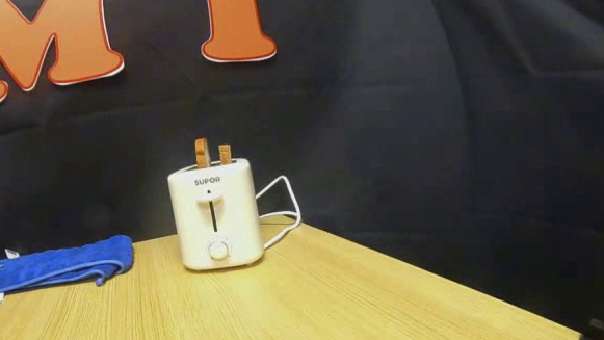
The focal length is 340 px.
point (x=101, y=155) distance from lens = 59 cm
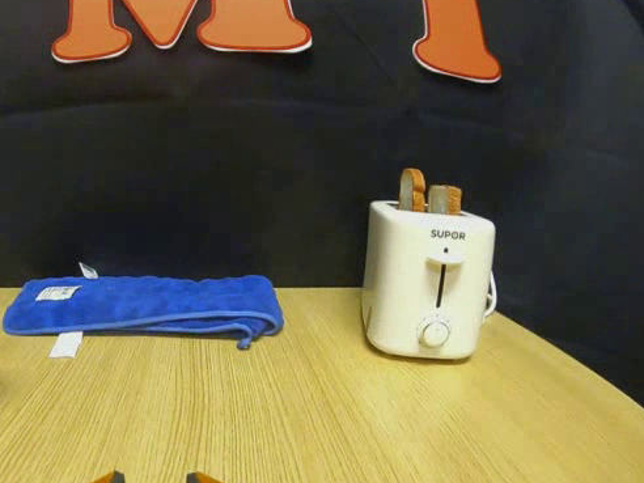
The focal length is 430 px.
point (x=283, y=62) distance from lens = 58 cm
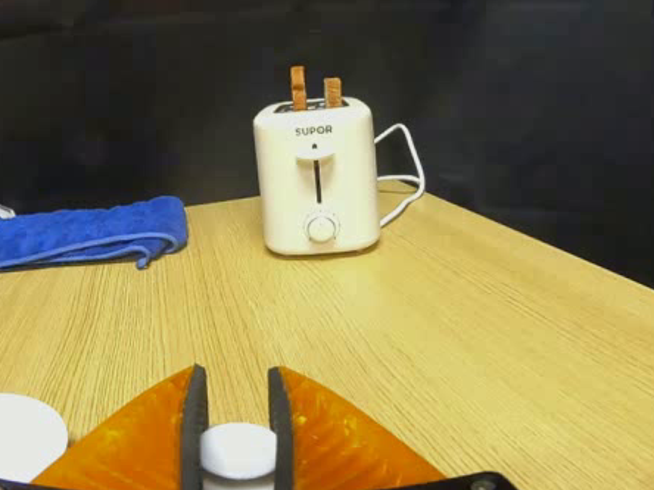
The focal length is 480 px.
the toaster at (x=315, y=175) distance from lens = 47 cm
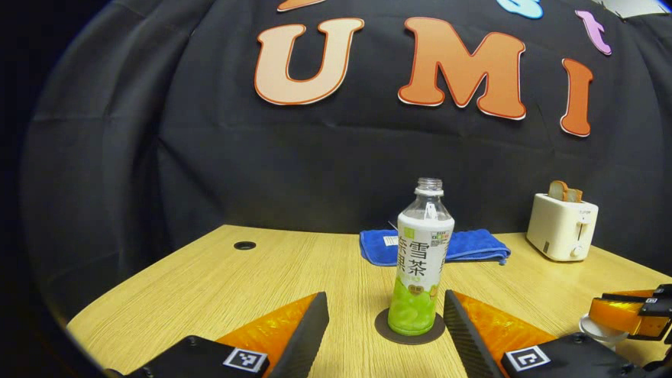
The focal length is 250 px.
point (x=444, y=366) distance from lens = 10 cm
